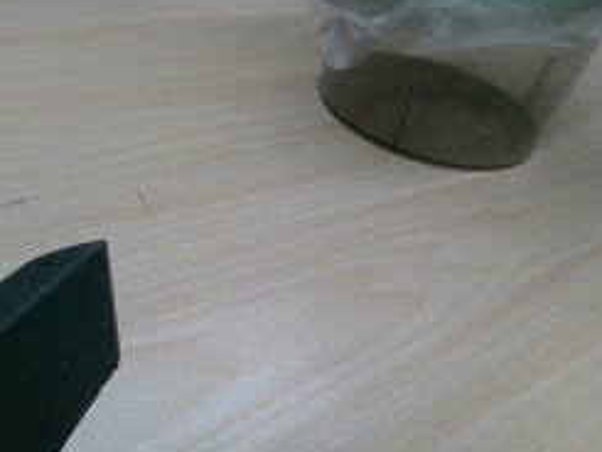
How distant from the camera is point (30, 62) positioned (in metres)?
0.296

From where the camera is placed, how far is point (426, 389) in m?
0.179

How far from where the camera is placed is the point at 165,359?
0.172 metres

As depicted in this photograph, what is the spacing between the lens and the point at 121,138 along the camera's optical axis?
10.14 inches

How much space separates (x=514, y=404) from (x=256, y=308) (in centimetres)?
9.6

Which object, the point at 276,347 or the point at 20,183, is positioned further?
the point at 20,183

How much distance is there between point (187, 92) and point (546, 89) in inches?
7.58

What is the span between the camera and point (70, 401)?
0.077 metres

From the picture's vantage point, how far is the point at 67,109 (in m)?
0.268

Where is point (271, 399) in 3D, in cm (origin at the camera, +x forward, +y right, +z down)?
(16.8, -0.9, 5.4)

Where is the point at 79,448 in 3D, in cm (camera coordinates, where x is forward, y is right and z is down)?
(14.8, -6.0, 6.1)

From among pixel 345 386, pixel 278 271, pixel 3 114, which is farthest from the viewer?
pixel 3 114

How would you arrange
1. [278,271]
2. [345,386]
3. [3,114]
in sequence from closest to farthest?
[345,386] < [278,271] < [3,114]

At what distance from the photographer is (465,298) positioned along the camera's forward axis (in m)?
0.214

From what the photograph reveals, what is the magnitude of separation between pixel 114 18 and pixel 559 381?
0.337m

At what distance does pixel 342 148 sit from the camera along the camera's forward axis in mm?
284

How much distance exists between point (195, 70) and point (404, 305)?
199mm

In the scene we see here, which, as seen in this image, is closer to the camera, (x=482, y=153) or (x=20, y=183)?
(x=20, y=183)

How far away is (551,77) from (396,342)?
16.6cm

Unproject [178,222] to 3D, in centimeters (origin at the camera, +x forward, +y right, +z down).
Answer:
(22.1, -5.0, -0.2)

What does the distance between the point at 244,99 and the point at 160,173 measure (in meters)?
0.084

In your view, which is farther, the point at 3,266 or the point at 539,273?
the point at 539,273

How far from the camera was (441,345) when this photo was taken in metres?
0.194
